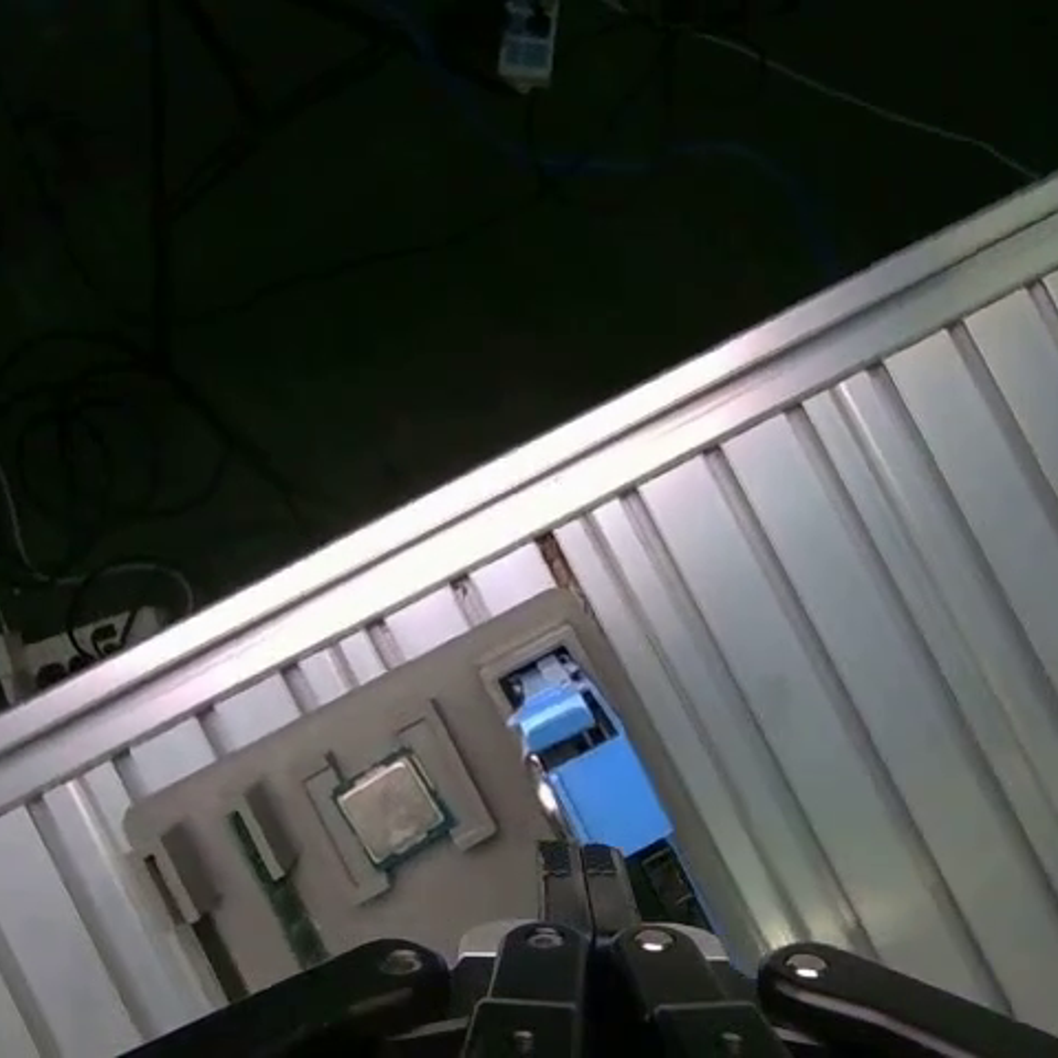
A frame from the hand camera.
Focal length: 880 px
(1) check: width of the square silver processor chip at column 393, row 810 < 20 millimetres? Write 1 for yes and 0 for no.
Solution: 0
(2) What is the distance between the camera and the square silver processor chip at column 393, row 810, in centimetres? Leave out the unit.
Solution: 34.3
